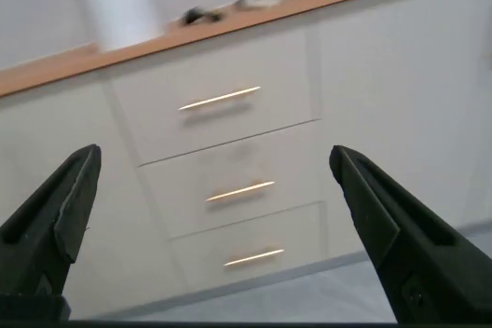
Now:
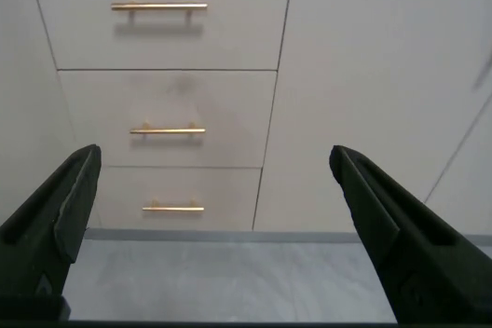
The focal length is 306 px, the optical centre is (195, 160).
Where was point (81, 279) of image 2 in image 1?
out of view
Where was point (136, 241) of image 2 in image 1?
[224, 298]
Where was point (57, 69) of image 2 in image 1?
[137, 166]
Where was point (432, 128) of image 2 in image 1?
[459, 127]
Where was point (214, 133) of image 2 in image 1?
[278, 183]
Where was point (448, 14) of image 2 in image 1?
[441, 42]
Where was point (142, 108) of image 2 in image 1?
[212, 178]
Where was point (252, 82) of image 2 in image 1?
[300, 133]
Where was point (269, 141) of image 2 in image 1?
[323, 176]
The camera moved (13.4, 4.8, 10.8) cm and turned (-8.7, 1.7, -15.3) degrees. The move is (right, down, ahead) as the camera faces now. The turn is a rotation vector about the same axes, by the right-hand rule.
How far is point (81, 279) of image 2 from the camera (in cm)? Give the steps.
Same point in image 1: out of view, so can't triangulate
Estimated depth ~ 79.1 cm
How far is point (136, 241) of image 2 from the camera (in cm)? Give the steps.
Same point in image 1: (224, 298)
Lens distortion: small
With the camera's turn undone = (224, 298) rotated by (8.7, -1.7, 15.3) degrees = (184, 247)
Disparity in x = 184 - 136 = 48 px
Pixels from centre = 184 - 195 = -11 px
Depth = (focal length * move right - pixels from centre * move ahead) / disparity = (306 * 13.4 - (-11) * 10.8) / 48 = (4100.4 - (-118.8)) / 48 = 4219.2 / 48 = 87.9 cm
